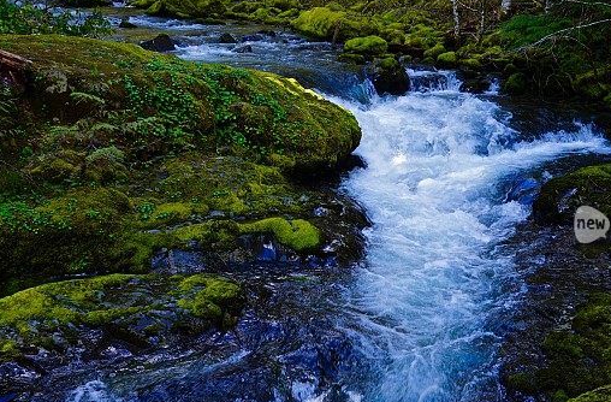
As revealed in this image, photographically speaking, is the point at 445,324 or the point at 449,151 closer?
the point at 445,324

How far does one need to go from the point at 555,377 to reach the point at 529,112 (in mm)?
11479

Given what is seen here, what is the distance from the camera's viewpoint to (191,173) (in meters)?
9.95

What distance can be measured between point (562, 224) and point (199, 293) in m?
6.33

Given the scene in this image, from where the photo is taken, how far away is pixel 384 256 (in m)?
9.31

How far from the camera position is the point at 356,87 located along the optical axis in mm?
16339

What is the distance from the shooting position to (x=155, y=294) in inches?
281

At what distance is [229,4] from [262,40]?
29.6 feet

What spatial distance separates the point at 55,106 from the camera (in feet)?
32.9

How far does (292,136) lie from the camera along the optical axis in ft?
37.6

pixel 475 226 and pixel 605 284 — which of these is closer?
pixel 605 284

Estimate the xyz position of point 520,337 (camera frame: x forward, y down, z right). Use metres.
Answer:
(6.76, 1.64, 2.58)

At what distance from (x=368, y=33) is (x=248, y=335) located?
17.9 meters

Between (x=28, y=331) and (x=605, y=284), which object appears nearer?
(x=28, y=331)

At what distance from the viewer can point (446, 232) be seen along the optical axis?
410 inches

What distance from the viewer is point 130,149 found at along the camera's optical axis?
10083 millimetres

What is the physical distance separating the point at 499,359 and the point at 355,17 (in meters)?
20.4

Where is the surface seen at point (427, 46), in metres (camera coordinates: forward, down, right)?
(20.80, -5.53, 4.39)

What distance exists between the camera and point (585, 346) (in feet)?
20.0

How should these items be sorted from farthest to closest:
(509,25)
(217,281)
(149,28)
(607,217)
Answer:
(149,28) → (509,25) → (607,217) → (217,281)

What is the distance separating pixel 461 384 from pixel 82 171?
6303 millimetres

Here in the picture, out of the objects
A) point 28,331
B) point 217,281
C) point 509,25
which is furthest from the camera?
point 509,25

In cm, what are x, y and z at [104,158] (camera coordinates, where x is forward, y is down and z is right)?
(940, -65, -309)
